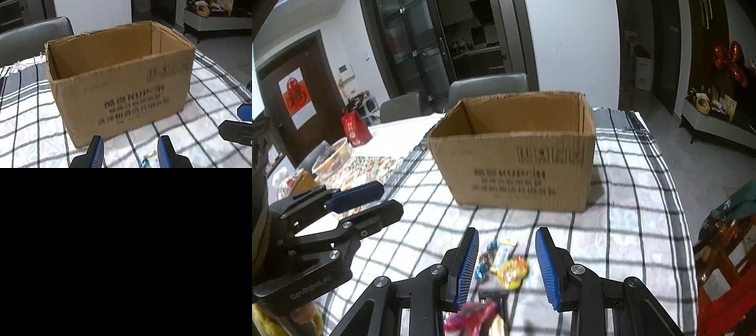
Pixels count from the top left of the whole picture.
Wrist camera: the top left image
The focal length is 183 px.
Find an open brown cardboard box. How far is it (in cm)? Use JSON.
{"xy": [133, 82], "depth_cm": 26.6}
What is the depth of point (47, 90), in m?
0.451
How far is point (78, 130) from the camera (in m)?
0.281
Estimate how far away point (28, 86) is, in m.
0.470
